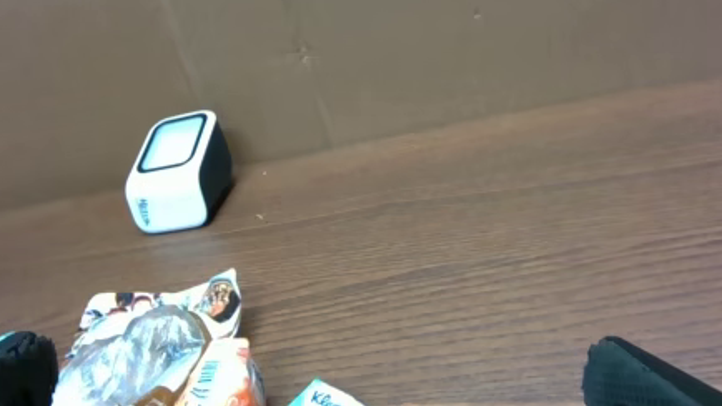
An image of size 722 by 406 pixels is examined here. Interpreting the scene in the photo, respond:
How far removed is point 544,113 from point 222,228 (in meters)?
0.362

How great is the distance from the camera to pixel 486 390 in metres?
0.310

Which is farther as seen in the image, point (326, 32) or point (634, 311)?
point (326, 32)

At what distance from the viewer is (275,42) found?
1.953 feet

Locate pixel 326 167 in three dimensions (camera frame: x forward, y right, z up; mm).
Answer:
(612, -39, 41)

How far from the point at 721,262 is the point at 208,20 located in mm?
524

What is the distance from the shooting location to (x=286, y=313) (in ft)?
1.342

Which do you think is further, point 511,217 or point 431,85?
point 431,85

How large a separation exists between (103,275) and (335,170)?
0.262 meters

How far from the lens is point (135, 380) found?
13.63 inches

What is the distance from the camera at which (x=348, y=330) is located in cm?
37.7

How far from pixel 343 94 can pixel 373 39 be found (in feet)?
0.241

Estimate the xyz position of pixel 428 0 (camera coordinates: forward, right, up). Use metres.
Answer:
(0.549, 0.070, 0.209)

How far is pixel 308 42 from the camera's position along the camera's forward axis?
23.25 inches

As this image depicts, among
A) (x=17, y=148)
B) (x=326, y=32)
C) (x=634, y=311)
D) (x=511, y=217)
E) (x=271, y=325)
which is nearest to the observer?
(x=634, y=311)

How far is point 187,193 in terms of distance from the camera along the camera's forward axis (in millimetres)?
543

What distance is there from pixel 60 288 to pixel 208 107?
0.866ft

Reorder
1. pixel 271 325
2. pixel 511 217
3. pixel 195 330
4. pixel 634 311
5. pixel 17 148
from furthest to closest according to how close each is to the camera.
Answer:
pixel 17 148 > pixel 511 217 > pixel 271 325 > pixel 195 330 > pixel 634 311

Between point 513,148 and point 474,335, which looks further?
point 513,148

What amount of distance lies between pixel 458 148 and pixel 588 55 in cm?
16.4

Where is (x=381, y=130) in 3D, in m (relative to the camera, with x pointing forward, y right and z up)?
(0.636, 0.024, 0.086)

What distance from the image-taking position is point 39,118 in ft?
2.302

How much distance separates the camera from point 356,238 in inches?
18.55
